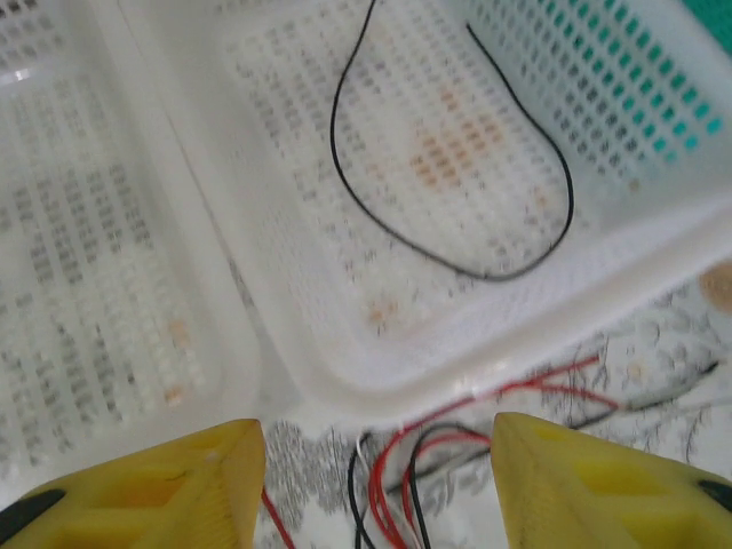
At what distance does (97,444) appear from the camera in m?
0.259

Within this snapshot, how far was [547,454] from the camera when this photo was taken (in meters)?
0.072

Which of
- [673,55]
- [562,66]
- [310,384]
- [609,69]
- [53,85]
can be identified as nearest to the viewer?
[310,384]

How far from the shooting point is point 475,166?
0.320 meters

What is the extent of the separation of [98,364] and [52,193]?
12.6 centimetres

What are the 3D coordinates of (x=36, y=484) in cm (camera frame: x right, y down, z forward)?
(-18.9, 11.8, 25.0)

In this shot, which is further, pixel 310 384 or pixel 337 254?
pixel 337 254

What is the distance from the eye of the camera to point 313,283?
0.289 m

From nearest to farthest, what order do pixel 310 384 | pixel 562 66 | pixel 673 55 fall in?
pixel 310 384, pixel 673 55, pixel 562 66

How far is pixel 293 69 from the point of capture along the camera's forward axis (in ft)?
1.117

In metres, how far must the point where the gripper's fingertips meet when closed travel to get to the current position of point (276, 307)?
0.102

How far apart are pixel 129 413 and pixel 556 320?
243mm

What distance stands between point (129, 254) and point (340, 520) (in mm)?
213

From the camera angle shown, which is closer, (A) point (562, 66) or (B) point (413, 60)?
(A) point (562, 66)

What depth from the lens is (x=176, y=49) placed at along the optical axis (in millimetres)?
324

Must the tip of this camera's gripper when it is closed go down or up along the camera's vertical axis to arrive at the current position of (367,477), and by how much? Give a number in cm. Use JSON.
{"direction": "down", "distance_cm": 8.5}

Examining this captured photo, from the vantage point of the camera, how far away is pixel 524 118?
33.3 centimetres

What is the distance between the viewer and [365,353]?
28.2 cm

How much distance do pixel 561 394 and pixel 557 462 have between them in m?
0.234

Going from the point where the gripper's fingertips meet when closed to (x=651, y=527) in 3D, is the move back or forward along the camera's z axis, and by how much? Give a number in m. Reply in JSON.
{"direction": "back", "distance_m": 0.035}

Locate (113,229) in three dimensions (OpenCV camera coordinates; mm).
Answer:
(-171, -31, 296)

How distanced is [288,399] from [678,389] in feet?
0.817

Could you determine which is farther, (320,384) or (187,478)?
(320,384)

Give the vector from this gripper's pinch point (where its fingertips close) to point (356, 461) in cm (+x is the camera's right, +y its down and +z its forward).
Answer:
(-1.0, 7.6, 17.0)

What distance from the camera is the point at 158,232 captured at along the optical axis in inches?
11.68

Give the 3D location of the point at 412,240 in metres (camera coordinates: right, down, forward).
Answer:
(0.029, -0.023, 0.302)

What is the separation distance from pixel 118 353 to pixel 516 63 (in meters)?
0.341
